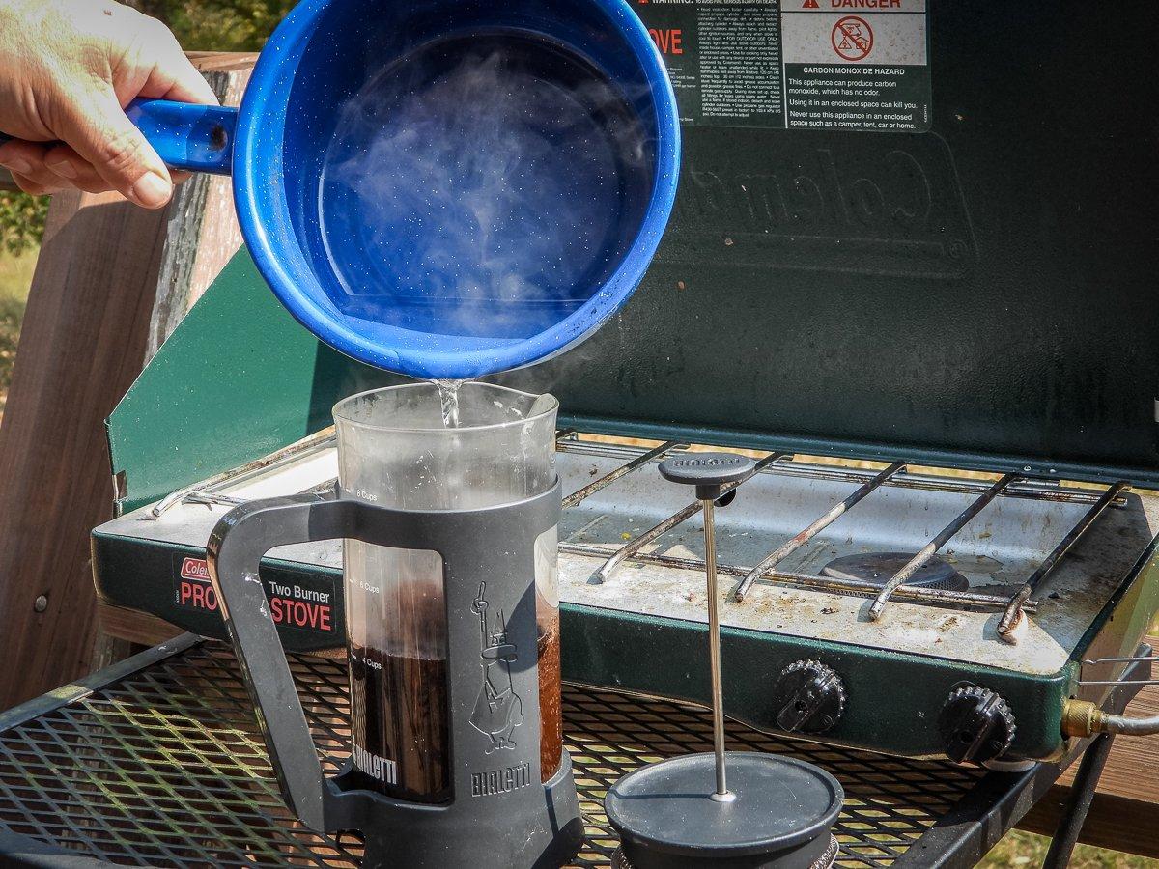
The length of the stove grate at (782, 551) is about 538 mm.
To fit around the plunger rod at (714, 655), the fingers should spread 4 mm.
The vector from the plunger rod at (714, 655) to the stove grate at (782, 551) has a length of 211 mm.
